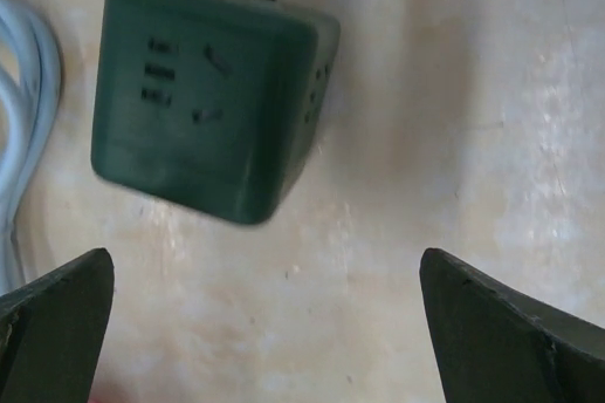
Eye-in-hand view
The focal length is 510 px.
Tell the distance of the fingers tips to the dark green plug cube @ 217,57. No need to be exact. Spell it out. Six centimetres
